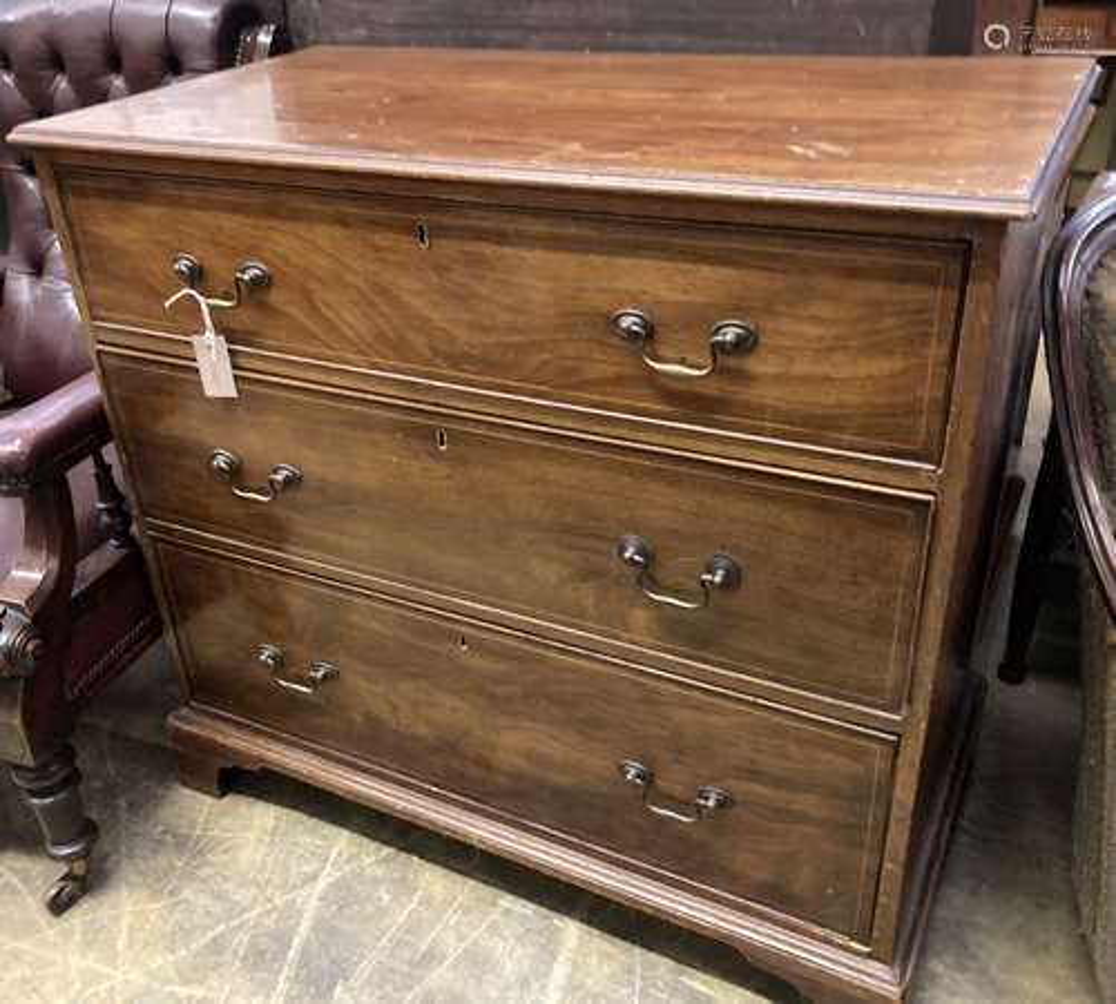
How much distance separates the camera from the bottom drawer at (x=552, y=737) in metres?
1.72 m.
From the camera's point of view, is the price label tag at (x=208, y=351) more than 2 m away?
No.
How distant is the price label tag at (x=208, y=351) from the drawer front at (x=554, y=309) in metres?
0.39 m.
Quick one: depth of the drawer front at (x=554, y=309) in metres?
1.45 m.
distance camera the middle drawer at (x=545, y=527)
(in metres)
1.58 m.
Depth of the turned wooden chair leg at (x=61, y=822) from the viewer in metres?
1.85 m.
Compared to pixel (x=693, y=585), how much farther from the lens is pixel (x=628, y=12) in metres?
0.31 m.
How far off is pixel (x=431, y=764) from whoever took this picture in metres?
1.84 m.
